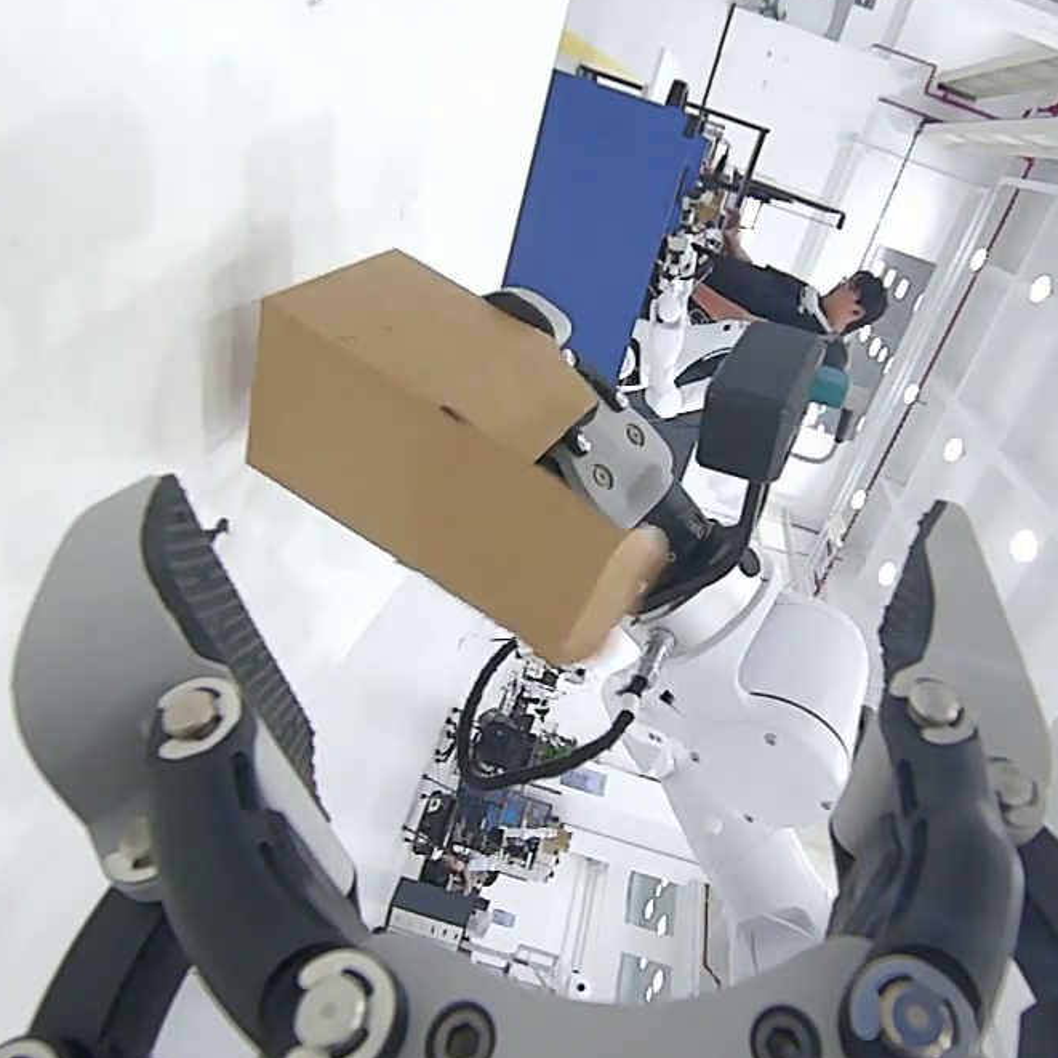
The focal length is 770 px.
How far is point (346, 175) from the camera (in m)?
0.356
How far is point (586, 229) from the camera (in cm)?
108.4
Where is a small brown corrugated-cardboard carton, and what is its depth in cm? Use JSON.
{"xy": [410, 410], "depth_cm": 28.7}
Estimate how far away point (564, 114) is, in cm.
103.5
